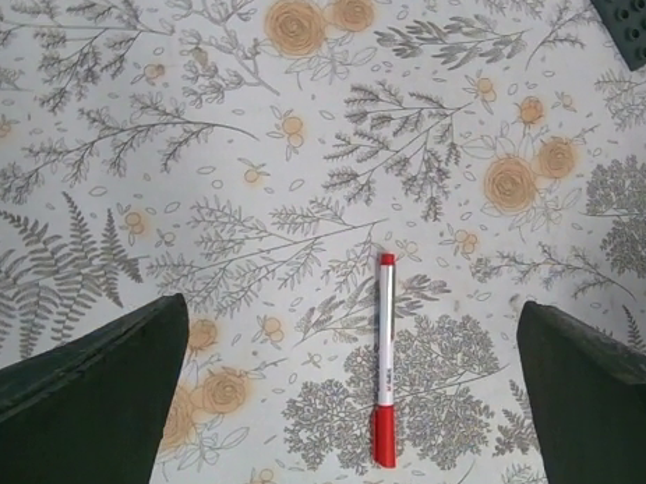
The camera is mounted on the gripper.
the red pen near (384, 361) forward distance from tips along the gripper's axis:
4.5 in
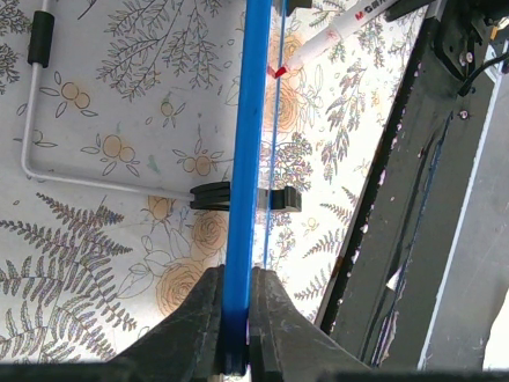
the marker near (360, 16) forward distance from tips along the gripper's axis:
5.2 in
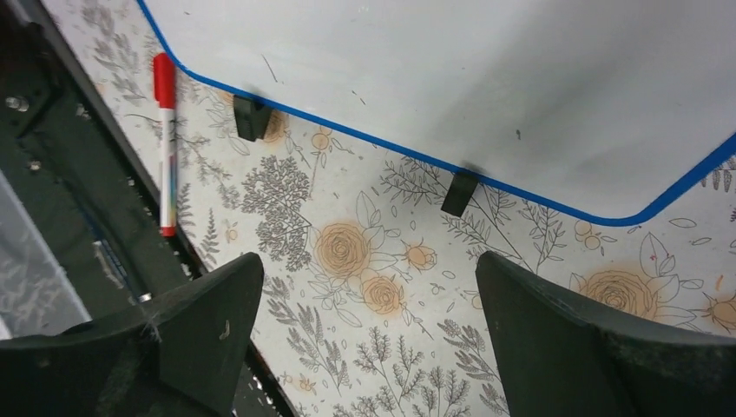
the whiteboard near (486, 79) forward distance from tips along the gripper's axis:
2.5 in
